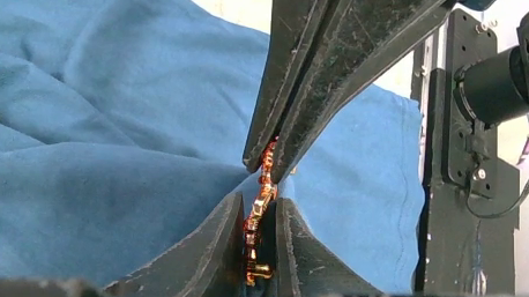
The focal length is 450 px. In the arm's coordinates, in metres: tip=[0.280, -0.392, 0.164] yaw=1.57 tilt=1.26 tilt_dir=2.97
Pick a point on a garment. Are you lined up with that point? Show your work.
Garment: pixel (121, 89)
Going straight down, the gripper lands at: (154, 251)
Gap right in the image: about -0.031 m
Gap up in the image: about 0.097 m
Image right, in the arm's axes = (cos(yaw), sin(yaw)) = (cos(1.57), sin(1.57)) = (0.001, 1.000)
Image up, in the arm's axes = (-sin(yaw), cos(yaw)) = (-1.000, 0.001)
Move = gap right * image right + gap up * image up = -0.031 * (0.001, 1.000) + 0.097 * (-1.000, 0.001) = (-0.097, -0.031) m
New position = tip + move = (0.280, -0.392) + (-0.097, -0.031) = (0.183, -0.423) m
Distance to move = sqrt((-0.097)^2 + (-0.031)^2) = 0.102 m
Lined up (within 0.02 m)? 0.102 >= 0.02, so no
